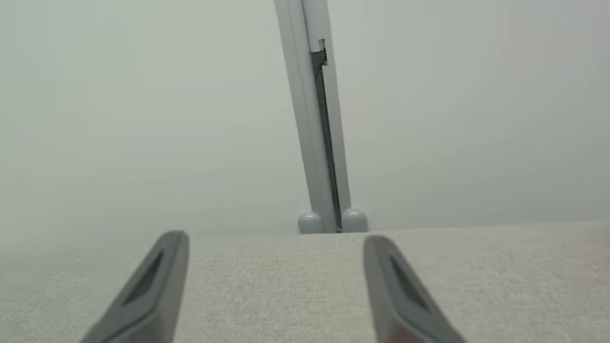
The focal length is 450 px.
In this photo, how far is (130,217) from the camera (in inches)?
31.44

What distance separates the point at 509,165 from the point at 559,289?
37.9 cm

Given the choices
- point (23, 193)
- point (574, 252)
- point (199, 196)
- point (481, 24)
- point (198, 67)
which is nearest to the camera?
point (574, 252)

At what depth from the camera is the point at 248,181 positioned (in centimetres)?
72.7

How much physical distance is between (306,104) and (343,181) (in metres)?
0.135

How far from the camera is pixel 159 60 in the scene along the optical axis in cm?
67.9

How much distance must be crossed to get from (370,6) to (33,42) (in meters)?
0.522

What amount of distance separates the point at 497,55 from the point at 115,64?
1.781 feet

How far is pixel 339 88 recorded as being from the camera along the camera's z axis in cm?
65.1

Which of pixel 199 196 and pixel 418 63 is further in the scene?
pixel 199 196

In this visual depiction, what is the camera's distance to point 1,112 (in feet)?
2.519

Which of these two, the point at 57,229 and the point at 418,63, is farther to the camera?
the point at 57,229

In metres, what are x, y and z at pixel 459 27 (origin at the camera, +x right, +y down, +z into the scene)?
(0.192, -0.180, 0.594)

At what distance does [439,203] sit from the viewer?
691 millimetres

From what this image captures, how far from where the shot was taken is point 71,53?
700mm

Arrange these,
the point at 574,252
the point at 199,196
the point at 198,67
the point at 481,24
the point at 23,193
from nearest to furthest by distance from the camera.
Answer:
1. the point at 574,252
2. the point at 481,24
3. the point at 198,67
4. the point at 199,196
5. the point at 23,193

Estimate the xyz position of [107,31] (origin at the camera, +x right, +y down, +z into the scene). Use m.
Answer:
(-0.297, -0.210, 0.677)

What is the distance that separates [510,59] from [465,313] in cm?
41.9

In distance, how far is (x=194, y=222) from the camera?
0.773 metres

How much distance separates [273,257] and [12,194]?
2.288ft

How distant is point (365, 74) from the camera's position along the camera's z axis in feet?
2.092

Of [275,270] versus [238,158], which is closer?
[275,270]

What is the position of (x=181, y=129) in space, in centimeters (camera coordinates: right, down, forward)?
(-19.8, -6.7, 71.4)
